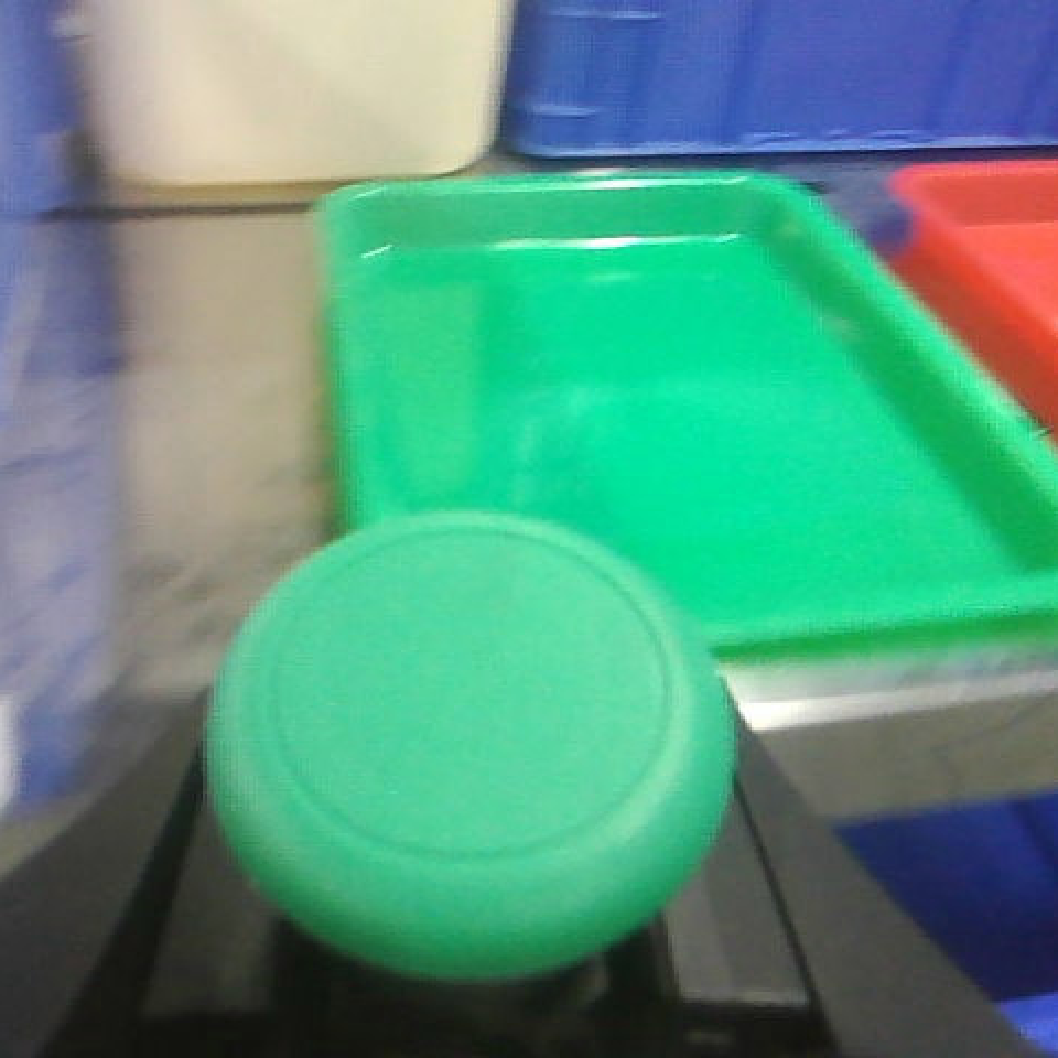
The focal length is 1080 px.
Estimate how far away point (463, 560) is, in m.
0.090
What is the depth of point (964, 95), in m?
0.695
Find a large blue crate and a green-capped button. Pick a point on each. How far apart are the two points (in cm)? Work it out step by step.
Large blue crate: pixel (609, 76), depth: about 64.7 cm
Green-capped button: pixel (472, 743), depth: about 7.7 cm
Offset in the image plane: about 27.2 cm
Depth offset = 64.7 - 7.7 = 57.0 cm
Straight-line distance = sqrt(offset in the image plane^2 + depth offset^2) = sqrt(27.2^2 + 57.0^2) = 63.2 cm
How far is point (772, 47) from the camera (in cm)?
65.4
